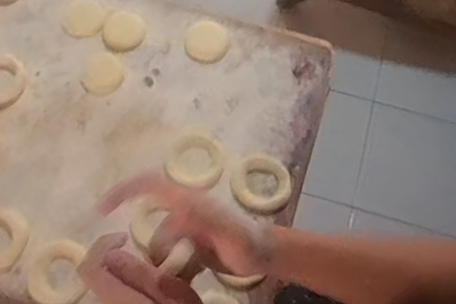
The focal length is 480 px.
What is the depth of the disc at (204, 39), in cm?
62.6
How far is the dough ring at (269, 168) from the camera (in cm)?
55.3
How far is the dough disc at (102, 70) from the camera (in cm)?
60.8
